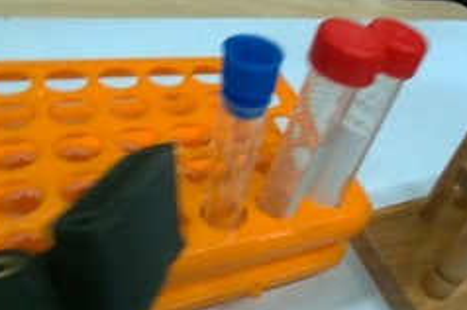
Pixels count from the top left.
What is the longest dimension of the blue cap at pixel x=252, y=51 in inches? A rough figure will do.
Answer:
1 inch
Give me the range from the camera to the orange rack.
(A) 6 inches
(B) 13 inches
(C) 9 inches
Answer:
A
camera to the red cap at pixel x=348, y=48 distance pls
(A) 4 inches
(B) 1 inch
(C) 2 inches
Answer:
A
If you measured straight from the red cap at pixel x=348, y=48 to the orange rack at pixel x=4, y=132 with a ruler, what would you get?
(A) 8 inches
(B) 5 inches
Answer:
B
